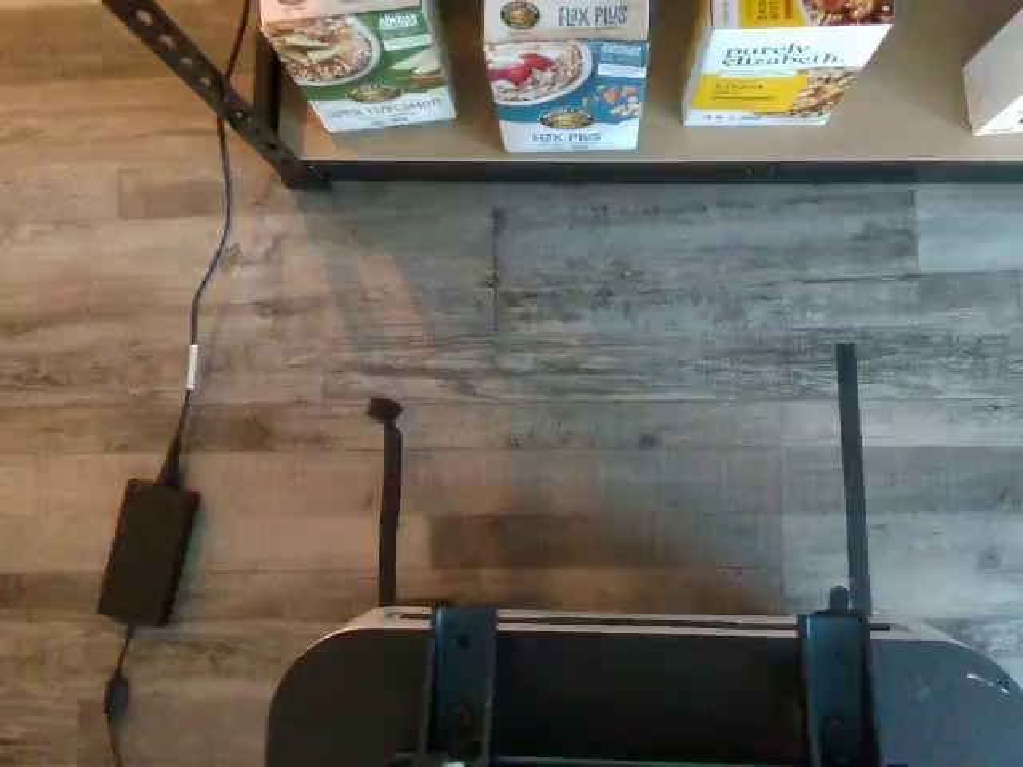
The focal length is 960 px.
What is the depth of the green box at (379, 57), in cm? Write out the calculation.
Real span: about 13.1 cm
Endpoints: (284, 68), (443, 50)
Span in the image = sqrt((443 - 284)^2 + (68 - 50)^2) = 160 px
Distance = focal length * real span / span in the image = 960 * 13.1 / 160 = 78.6 cm
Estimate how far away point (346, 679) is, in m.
0.66
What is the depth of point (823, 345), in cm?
96.4
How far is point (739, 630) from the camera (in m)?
0.65
